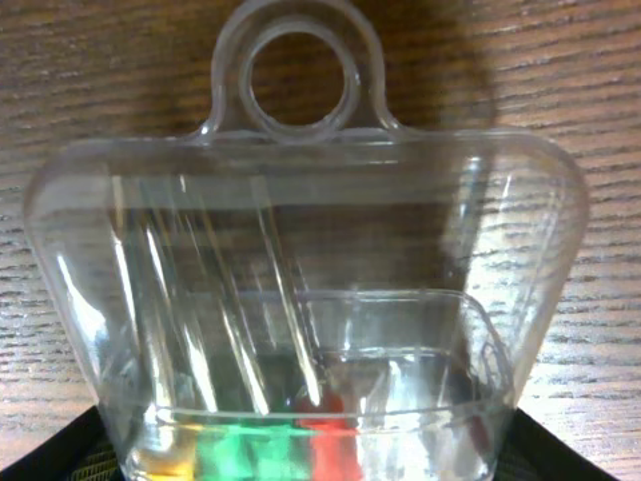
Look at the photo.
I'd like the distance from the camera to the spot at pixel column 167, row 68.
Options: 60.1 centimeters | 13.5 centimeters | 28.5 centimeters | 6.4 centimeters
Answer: 6.4 centimeters
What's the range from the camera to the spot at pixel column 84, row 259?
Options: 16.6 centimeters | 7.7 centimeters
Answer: 7.7 centimeters
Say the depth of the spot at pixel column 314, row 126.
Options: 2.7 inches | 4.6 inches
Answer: 2.7 inches
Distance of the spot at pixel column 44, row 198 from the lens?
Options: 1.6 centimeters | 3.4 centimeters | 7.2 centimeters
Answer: 7.2 centimeters
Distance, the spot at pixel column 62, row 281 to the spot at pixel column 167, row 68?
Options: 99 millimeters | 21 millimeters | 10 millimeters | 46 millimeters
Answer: 46 millimeters
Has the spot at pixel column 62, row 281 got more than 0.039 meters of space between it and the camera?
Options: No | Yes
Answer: Yes
